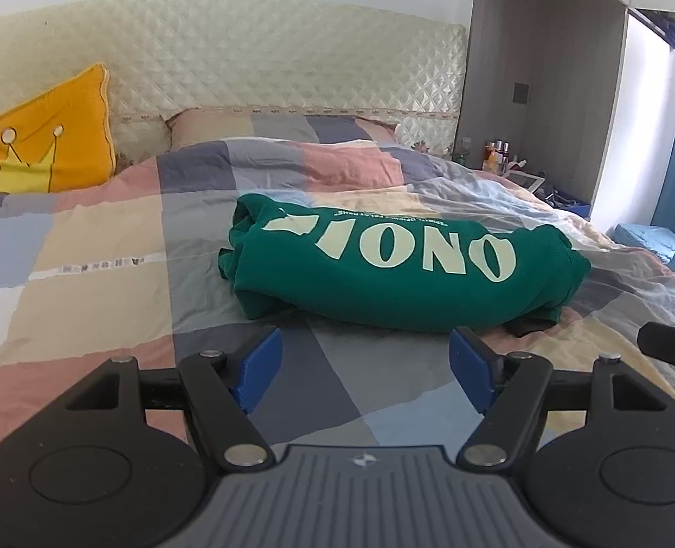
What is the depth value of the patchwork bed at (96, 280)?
Roughly 536 mm
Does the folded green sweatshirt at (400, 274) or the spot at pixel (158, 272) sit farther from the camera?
The spot at pixel (158, 272)
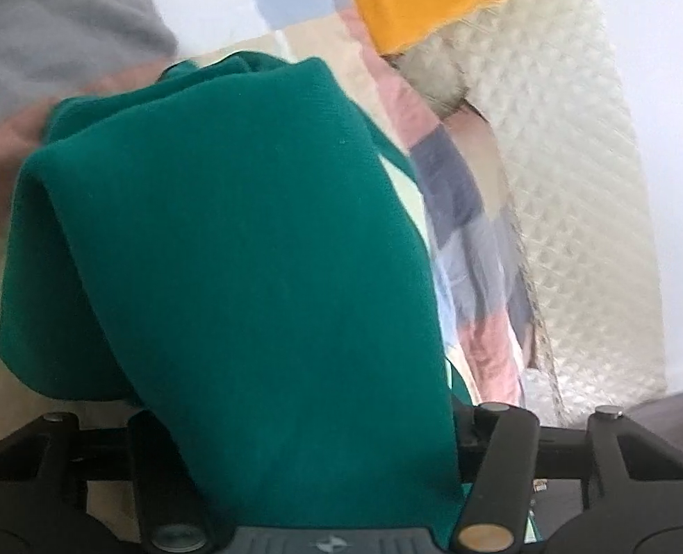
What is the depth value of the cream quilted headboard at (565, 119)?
Roughly 1091 mm
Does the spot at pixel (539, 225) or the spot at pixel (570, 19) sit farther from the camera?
The spot at pixel (539, 225)
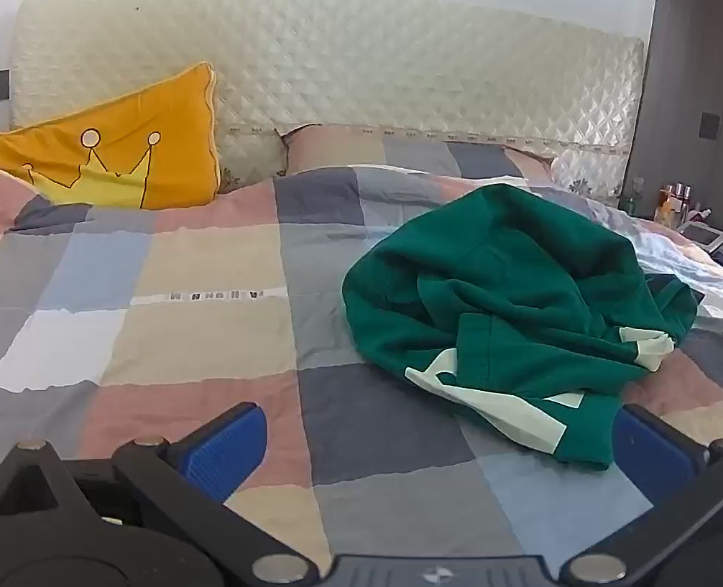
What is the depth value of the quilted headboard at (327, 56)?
Roughly 1306 mm
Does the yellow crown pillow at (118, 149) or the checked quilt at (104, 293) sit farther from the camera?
The yellow crown pillow
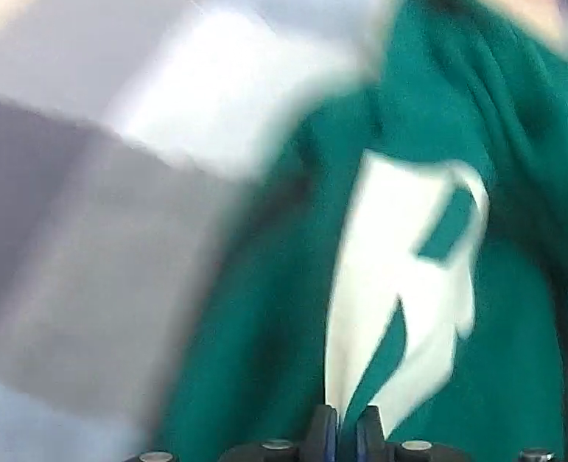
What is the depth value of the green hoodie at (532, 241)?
Roughly 376 mm
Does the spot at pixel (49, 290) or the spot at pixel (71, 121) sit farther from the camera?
The spot at pixel (71, 121)
